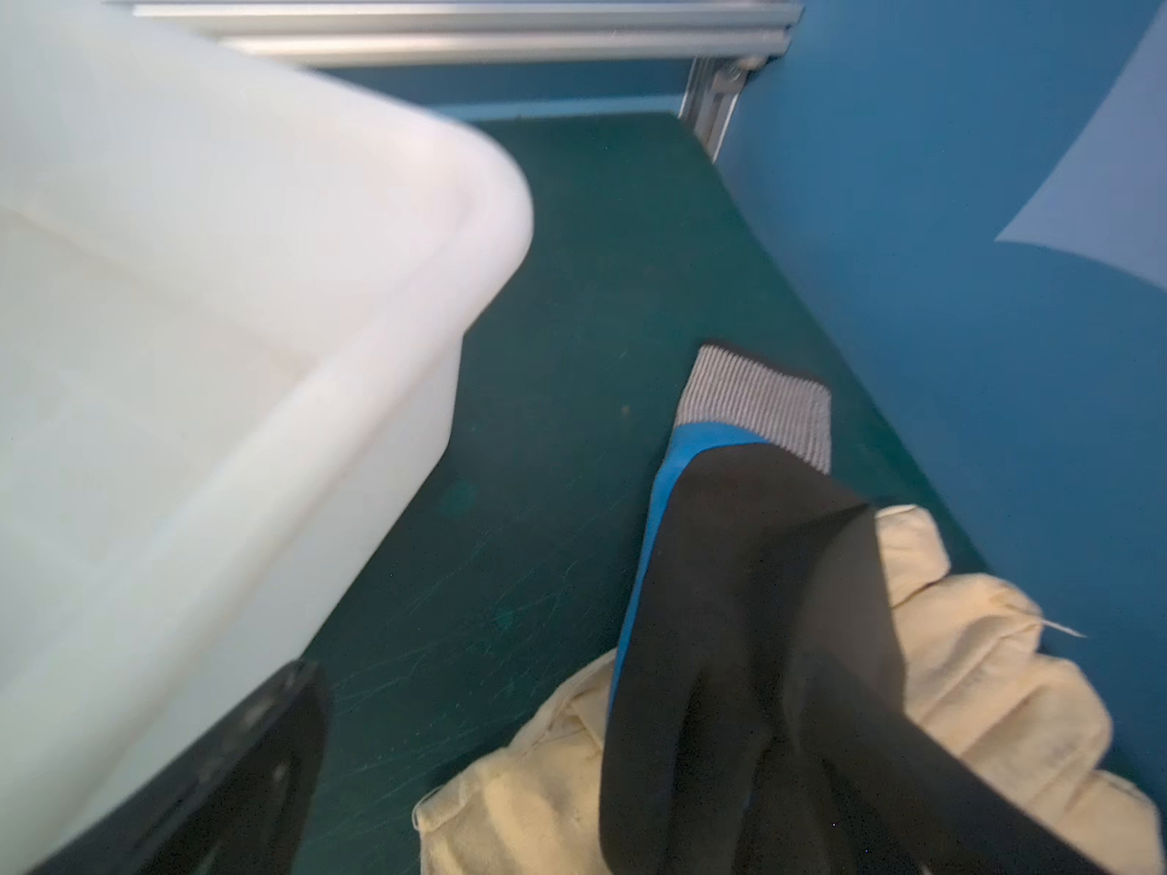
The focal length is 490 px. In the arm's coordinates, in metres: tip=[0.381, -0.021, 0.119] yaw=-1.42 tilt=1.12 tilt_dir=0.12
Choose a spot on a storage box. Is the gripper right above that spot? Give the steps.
Storage box: at (381, 332)
Where the gripper would land: (531, 750)
Offset right in the image ≈ -0.044 m
Offset up in the image ≈ 0.069 m
Image right, in the arm's axes = (cos(yaw), sin(yaw)) = (cos(-1.42), sin(-1.42)) = (0.150, -0.989)
Image up, in the arm's axes = (-sin(yaw), cos(yaw)) = (0.989, 0.150)
Move = offset right · image right + offset up · image up = -0.044 · (0.150, -0.989) + 0.069 · (0.989, 0.150) = (0.062, 0.054) m
Goal = tip + move = (0.381, -0.021) + (0.062, 0.054) = (0.443, 0.033) m
Length of the move = √(0.062² + 0.054²) = 0.082 m
Lined up (within 0.02 m)? 0.082 ≥ 0.02, so no
